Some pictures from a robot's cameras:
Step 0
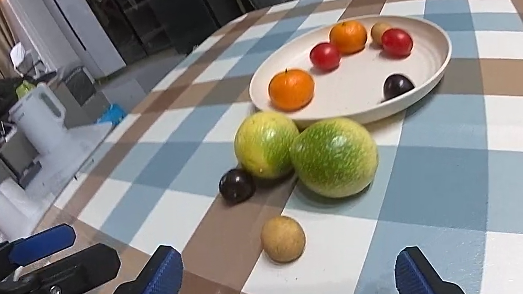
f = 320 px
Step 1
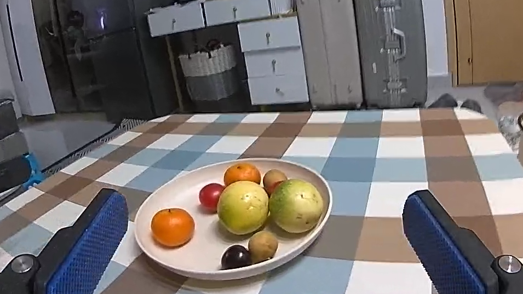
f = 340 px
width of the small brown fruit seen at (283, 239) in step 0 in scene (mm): 27
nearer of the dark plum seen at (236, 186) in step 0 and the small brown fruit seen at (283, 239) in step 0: small brown fruit
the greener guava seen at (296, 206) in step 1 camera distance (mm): 280
